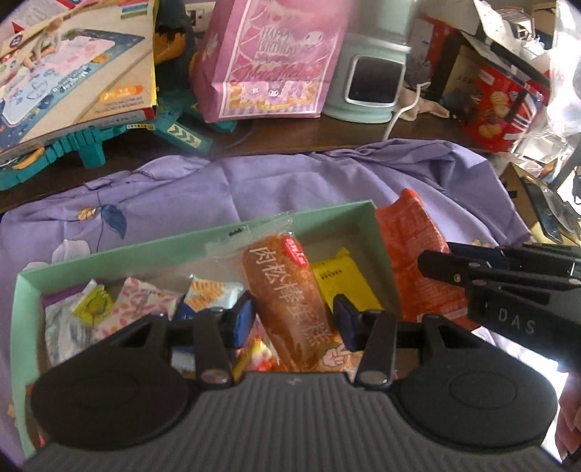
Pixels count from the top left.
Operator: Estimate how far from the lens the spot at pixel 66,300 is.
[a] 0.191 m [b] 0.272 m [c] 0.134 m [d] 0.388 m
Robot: [a]
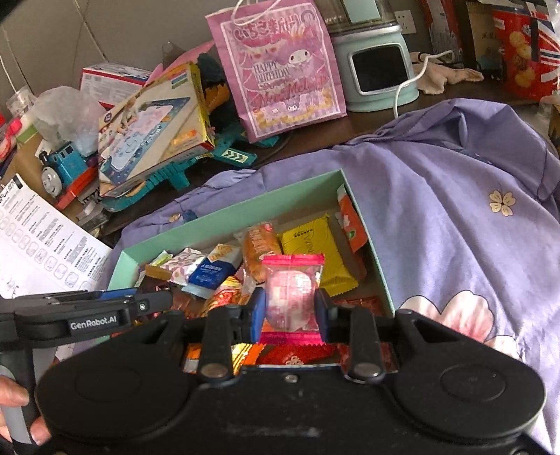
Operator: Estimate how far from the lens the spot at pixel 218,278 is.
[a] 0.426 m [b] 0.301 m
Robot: [b]
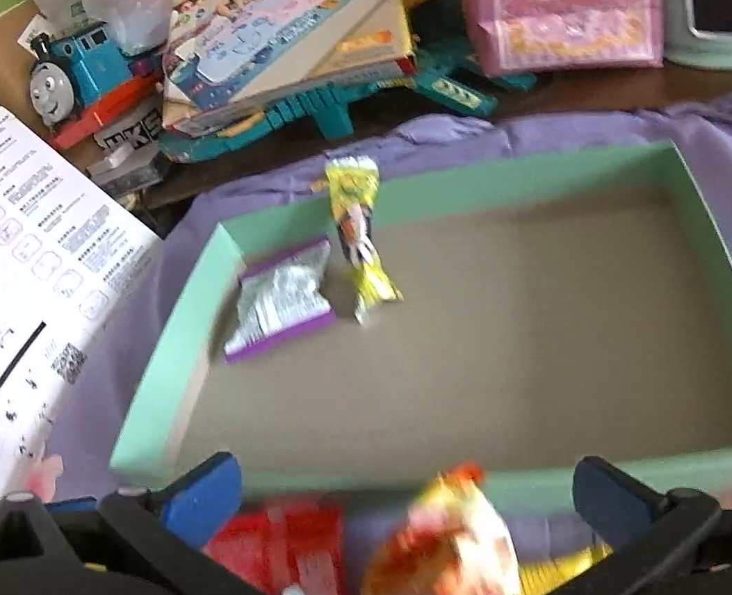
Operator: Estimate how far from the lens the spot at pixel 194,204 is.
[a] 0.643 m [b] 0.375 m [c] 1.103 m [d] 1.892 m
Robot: [a]
